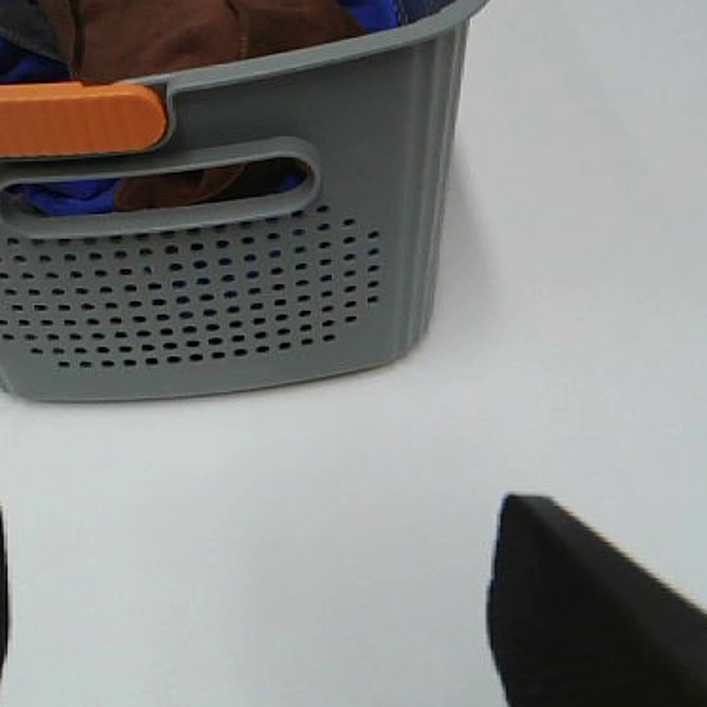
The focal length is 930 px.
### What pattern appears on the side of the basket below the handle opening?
There are rows of small, dark holes.

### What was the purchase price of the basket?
The photo cannot show its price.

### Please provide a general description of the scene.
A grey plastic basket with an orange handle stands on a plain white surface and holds brown and blue fabric. Dark parts of what appears to be a gripper are visible at the lower edges of the photo.

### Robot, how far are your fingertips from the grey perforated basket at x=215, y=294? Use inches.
11.0 inches

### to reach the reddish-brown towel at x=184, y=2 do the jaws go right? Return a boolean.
False

